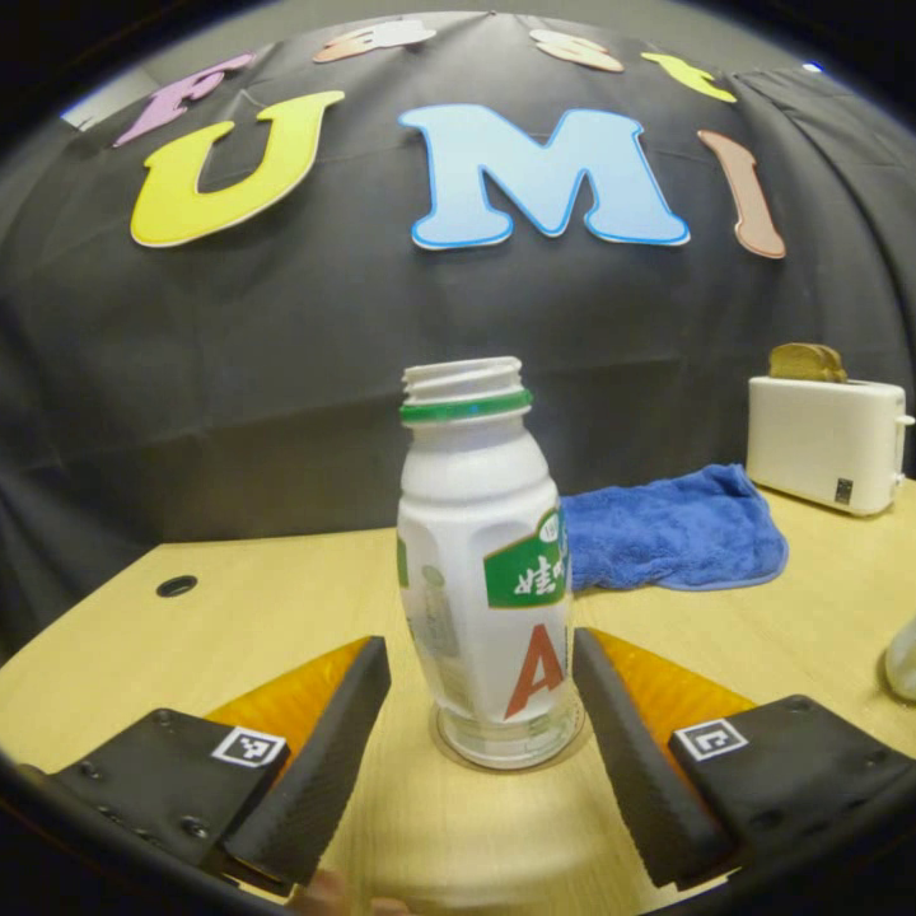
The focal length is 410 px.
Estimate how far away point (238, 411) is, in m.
0.470
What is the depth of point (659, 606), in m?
0.282
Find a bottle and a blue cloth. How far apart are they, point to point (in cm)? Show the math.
Bottle: at (481, 510), depth ≈ 10.9 cm
Blue cloth: at (685, 536), depth ≈ 34.0 cm
Offset in the image plane ≈ 21.1 cm
Depth offset = 34.0 - 10.9 = 23.1 cm
Distance = √(offset in the image plane² + depth offset²) = √(21.1² + 23.1²) = 31.3 cm
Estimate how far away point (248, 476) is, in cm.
49.4
